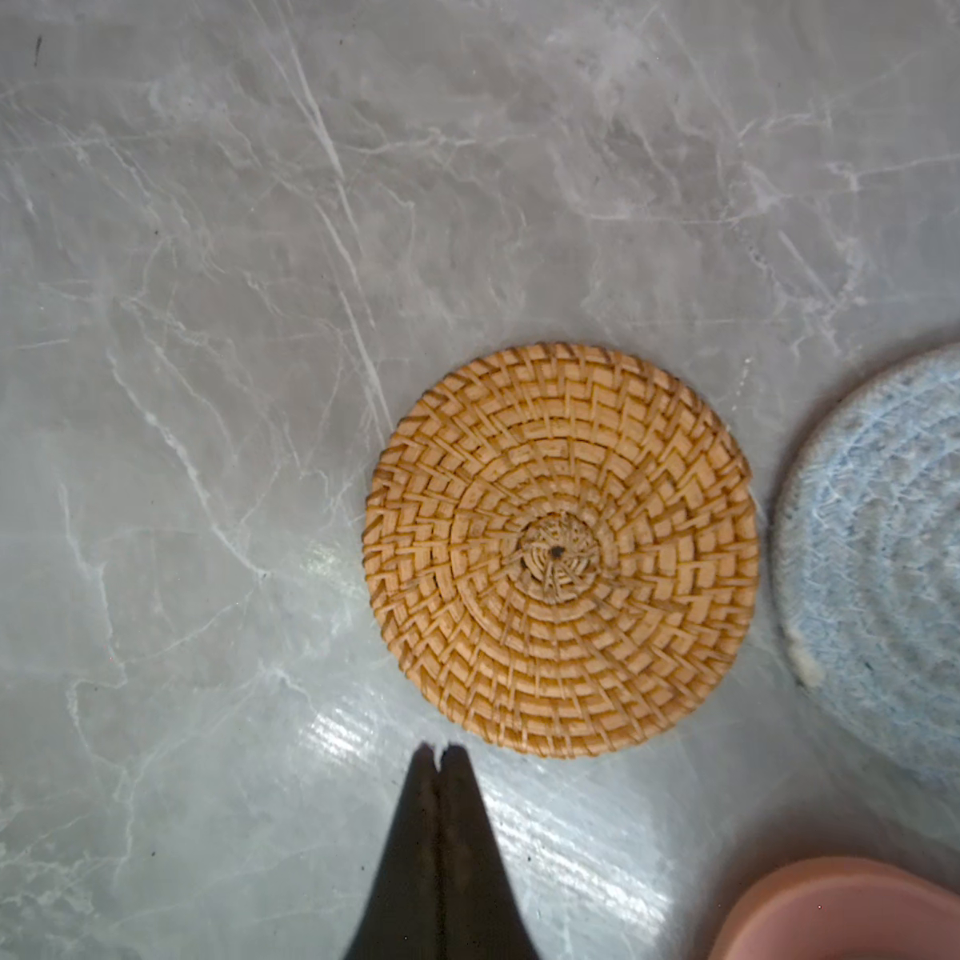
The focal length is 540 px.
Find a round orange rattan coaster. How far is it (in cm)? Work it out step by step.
Position in the image: (564, 542)
Edges: (537, 345), (583, 754)
Apparent size = √((583 − 537)² + (754 − 345)²) = 412 px
Physical size ≈ 10.7 cm
Distance from the camera = focal length × physical size ÷ apparent size = 540 × 10.7 ÷ 412 = 14.0 cm
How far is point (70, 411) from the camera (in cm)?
17.5
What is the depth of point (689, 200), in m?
0.144
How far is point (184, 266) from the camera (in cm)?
16.7
